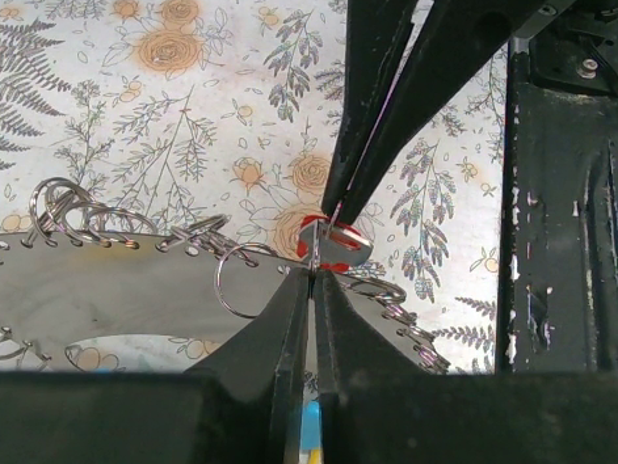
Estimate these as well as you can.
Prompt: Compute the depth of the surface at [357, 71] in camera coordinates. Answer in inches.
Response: 5.0

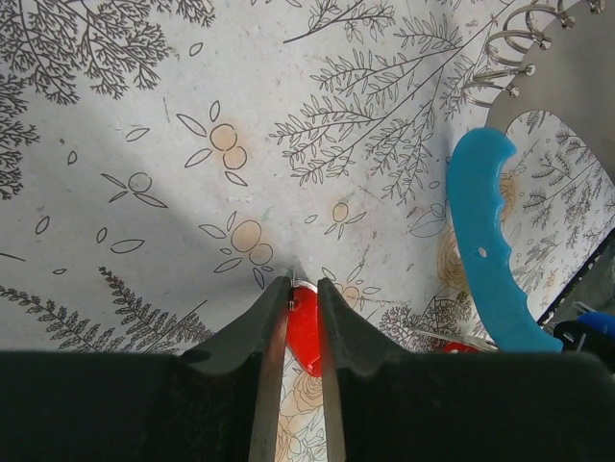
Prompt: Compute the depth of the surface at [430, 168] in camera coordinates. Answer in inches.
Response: 7.1

